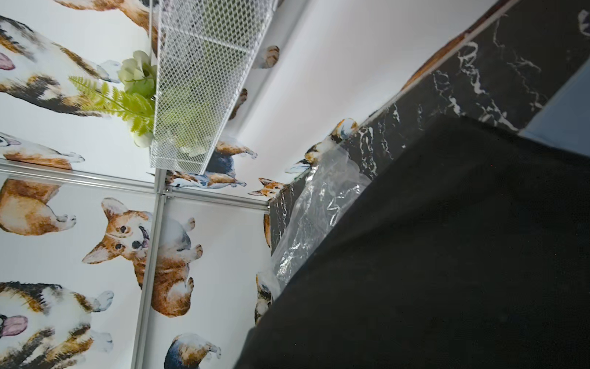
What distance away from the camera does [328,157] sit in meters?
0.698

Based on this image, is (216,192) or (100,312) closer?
(100,312)

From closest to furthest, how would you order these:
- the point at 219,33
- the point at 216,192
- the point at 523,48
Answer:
the point at 219,33 → the point at 523,48 → the point at 216,192

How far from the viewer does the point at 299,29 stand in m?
0.416

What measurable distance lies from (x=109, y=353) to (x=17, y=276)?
31.4cm

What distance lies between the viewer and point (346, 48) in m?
0.454

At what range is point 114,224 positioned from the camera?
0.747m

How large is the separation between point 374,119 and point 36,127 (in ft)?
2.620

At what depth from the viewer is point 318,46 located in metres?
0.445

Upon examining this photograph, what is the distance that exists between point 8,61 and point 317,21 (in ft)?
1.786

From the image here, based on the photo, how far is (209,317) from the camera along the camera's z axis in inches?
31.04

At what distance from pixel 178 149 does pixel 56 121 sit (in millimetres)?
371

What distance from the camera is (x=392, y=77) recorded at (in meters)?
0.520

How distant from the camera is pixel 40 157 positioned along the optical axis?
2.131 ft

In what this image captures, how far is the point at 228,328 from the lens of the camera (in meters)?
0.805

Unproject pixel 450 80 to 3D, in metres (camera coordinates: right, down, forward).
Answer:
(0.251, -0.157, 0.437)

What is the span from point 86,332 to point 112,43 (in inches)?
27.55

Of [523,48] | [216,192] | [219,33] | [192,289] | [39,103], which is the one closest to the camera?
[219,33]

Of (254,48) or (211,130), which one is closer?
(254,48)

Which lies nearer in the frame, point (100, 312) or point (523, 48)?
point (523, 48)

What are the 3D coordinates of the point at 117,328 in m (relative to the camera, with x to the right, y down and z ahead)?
(-0.519, 0.392, 0.654)

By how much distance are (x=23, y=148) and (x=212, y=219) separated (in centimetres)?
56.1

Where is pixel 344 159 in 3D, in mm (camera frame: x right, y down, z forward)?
(120, -58, 636)
